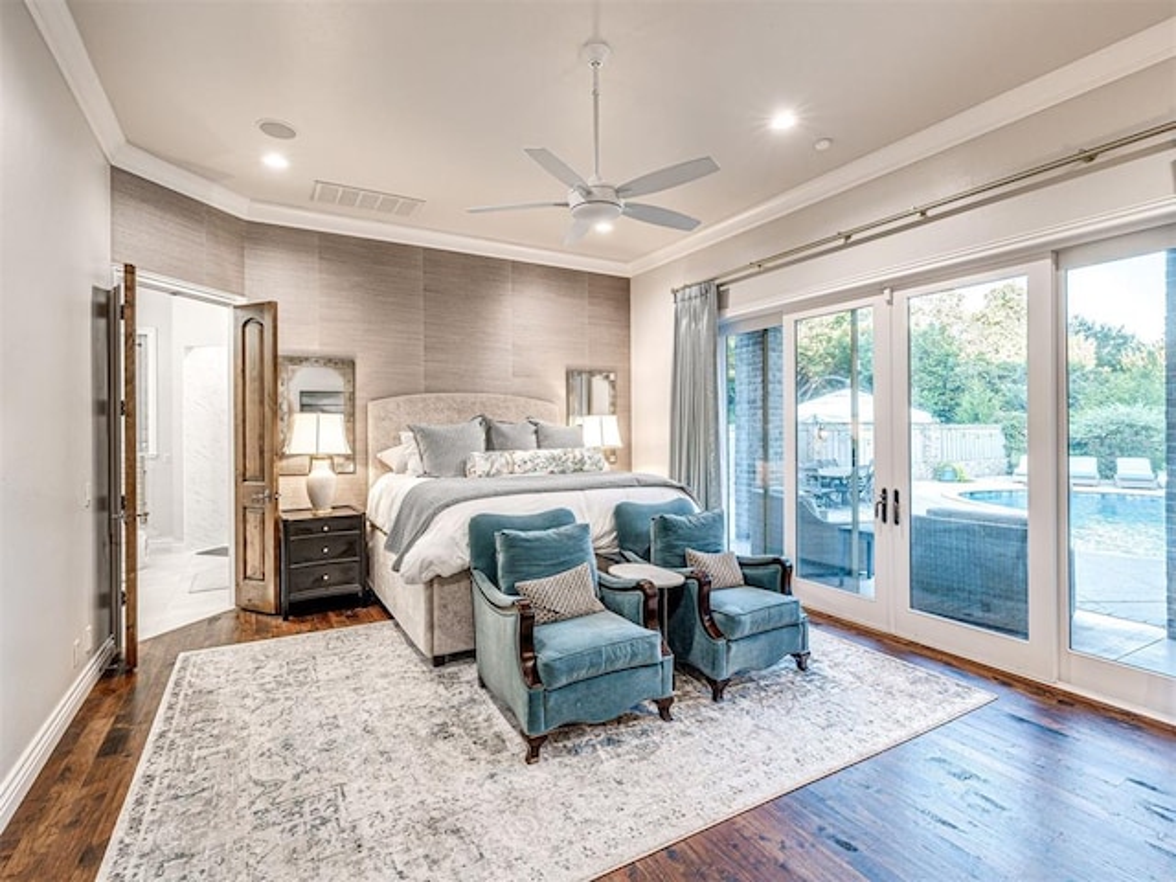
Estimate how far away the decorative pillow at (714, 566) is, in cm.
353.7
